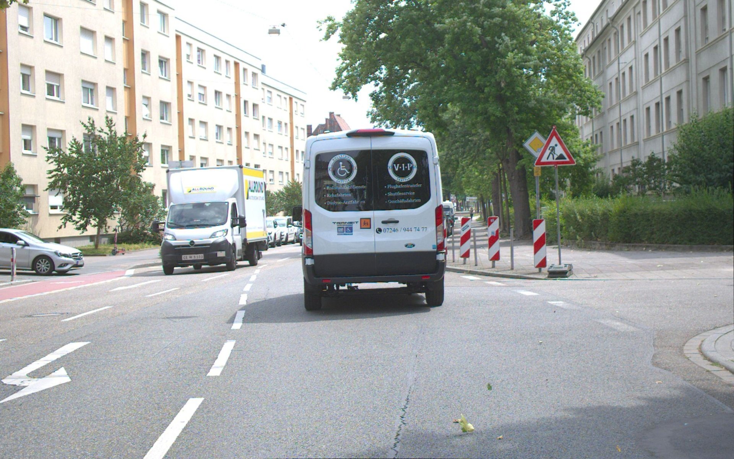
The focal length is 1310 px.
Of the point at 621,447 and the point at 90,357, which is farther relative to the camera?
the point at 90,357

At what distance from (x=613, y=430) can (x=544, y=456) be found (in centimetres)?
105

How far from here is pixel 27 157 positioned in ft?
194

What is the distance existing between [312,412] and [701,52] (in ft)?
179

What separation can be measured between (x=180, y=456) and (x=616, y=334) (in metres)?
7.52

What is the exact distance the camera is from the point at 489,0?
51.8 meters

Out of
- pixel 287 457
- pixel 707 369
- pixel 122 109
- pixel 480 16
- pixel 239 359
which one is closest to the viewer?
pixel 287 457

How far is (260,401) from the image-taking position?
10.1m

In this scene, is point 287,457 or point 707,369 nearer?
point 287,457

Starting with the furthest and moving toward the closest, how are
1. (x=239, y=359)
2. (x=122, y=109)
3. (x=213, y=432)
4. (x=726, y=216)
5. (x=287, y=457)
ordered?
(x=122, y=109), (x=726, y=216), (x=239, y=359), (x=213, y=432), (x=287, y=457)

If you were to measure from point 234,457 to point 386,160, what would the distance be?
9.90 m

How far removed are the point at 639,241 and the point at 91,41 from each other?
38.6 meters

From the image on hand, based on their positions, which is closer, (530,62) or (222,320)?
(222,320)

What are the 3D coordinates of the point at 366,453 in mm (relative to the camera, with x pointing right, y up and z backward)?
(14, -1400, -8070)

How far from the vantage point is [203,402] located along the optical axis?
33.3ft

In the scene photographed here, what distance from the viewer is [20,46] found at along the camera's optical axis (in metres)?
58.5

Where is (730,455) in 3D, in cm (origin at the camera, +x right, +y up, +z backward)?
(223, -140, -797)

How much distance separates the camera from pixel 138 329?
16.7 metres

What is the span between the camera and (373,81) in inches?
2295

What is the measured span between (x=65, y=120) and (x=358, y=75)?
50.7 ft

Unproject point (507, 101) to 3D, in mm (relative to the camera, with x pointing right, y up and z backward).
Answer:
(5727, 4922, -52425)

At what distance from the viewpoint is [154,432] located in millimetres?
8915

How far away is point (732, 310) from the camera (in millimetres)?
16667
